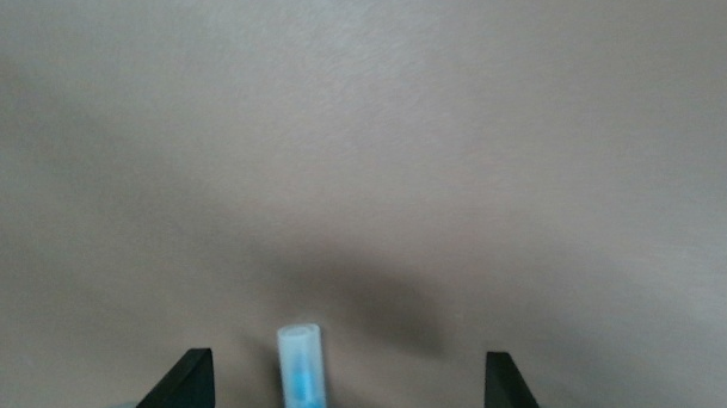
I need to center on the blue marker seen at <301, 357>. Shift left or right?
Left.

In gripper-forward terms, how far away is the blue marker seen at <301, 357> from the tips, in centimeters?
0.7 cm.

